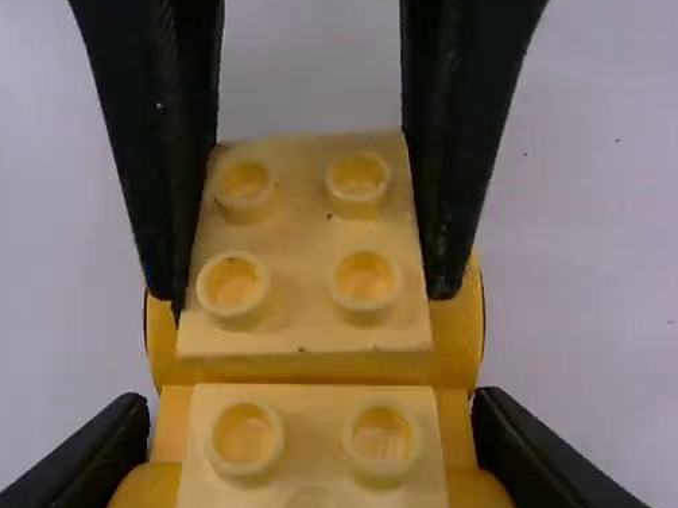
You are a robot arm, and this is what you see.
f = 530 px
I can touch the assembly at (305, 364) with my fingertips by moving 0 cm left, 3 cm up and 2 cm back.
